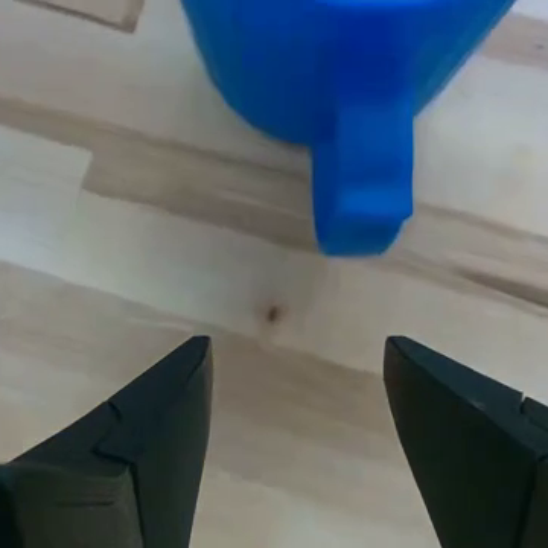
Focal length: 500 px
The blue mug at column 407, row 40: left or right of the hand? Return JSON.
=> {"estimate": "right"}
